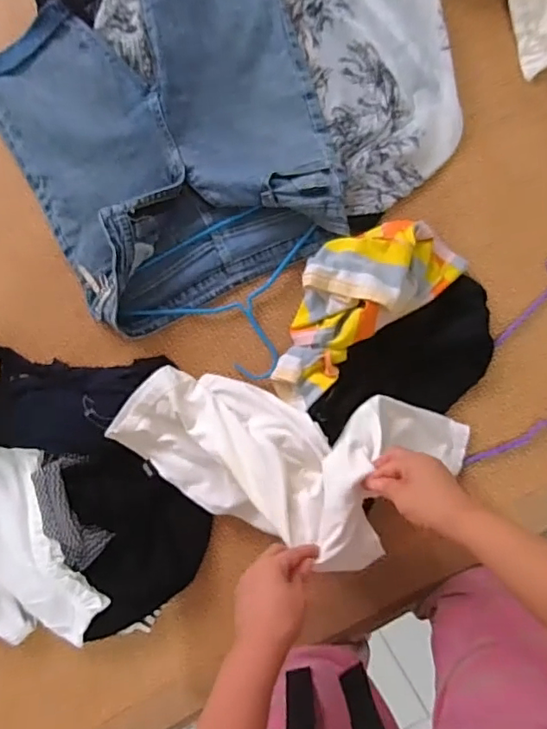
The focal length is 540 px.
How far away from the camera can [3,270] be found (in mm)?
758

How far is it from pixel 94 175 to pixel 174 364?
11.07 inches

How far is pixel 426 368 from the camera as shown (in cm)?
72.3

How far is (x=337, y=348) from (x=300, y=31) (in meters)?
0.444

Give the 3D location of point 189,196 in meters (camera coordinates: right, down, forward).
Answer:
(-0.115, -0.229, 0.726)

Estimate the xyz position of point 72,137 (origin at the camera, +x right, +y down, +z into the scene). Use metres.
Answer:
(-0.276, -0.312, 0.719)

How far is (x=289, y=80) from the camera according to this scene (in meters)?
0.726

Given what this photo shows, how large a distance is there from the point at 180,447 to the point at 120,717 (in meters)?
0.385

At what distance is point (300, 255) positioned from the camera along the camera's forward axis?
2.401 feet

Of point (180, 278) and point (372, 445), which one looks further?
point (180, 278)

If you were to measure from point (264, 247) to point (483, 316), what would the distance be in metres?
0.299

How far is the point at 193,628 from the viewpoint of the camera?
74.5 cm

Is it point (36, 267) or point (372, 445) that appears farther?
point (36, 267)

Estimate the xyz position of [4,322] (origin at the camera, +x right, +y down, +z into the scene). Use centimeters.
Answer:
(-38.6, -6.0, 76.2)

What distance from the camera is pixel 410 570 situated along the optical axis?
2.426ft

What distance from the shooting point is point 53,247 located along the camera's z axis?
2.466 feet

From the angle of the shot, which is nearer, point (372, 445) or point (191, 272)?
point (372, 445)

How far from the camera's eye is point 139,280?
0.724 metres

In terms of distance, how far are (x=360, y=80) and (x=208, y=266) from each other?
0.325 m

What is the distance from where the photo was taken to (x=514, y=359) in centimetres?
72.7

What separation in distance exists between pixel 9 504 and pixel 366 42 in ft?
2.541
